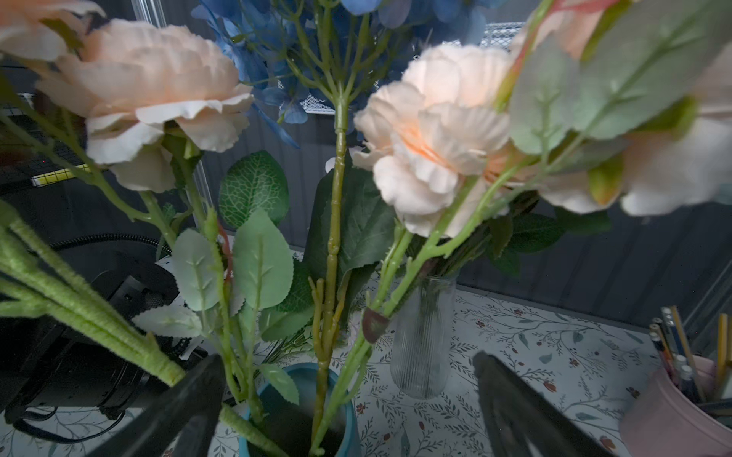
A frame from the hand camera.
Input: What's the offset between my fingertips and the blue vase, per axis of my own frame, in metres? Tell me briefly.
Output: The move is 0.043 meters left, 0.125 meters down and 0.046 meters forward.
